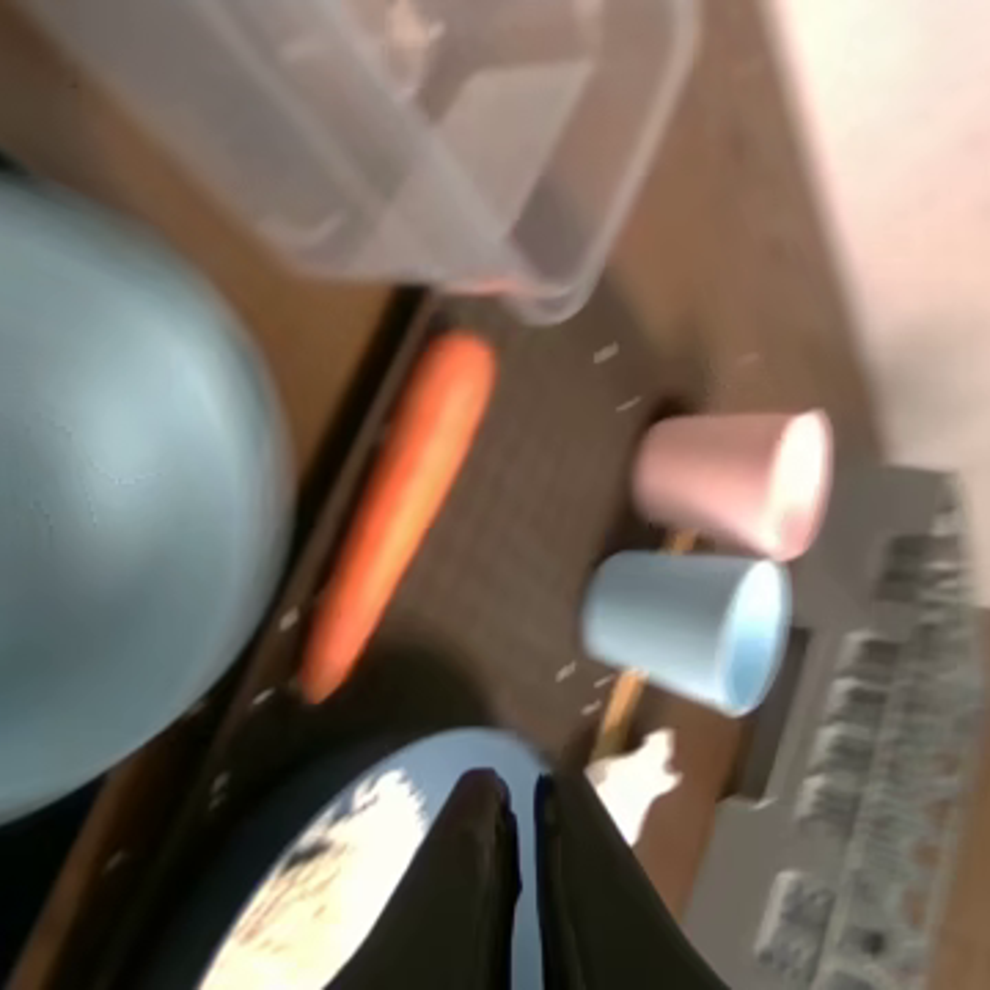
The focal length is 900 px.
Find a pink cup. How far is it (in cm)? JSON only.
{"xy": [732, 477], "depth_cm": 44.5}
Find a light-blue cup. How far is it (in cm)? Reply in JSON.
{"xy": [686, 614], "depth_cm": 42.2}
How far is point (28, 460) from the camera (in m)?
0.20
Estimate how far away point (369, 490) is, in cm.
31.7
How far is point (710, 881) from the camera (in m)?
0.65
